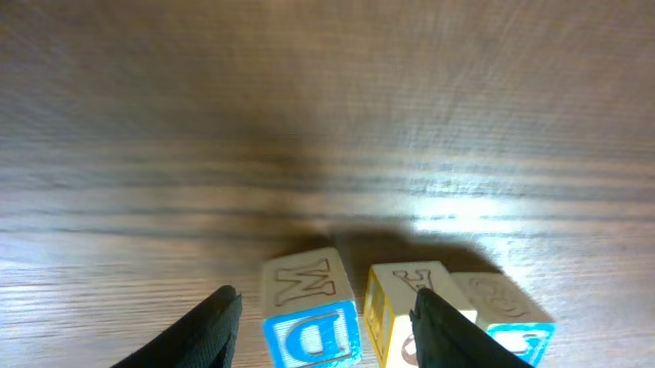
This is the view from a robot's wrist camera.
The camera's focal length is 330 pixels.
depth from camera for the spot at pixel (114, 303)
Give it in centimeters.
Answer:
Approximately 11.7 cm.
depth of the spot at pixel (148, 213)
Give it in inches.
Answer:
Approximately 4.2 in.
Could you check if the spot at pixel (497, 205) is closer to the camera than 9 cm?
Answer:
No.
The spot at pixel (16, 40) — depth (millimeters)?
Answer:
Approximately 85 mm.
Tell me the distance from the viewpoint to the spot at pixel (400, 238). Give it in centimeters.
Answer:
Approximately 12.7 cm.
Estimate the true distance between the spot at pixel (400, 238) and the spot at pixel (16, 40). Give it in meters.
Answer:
Approximately 0.130 m.
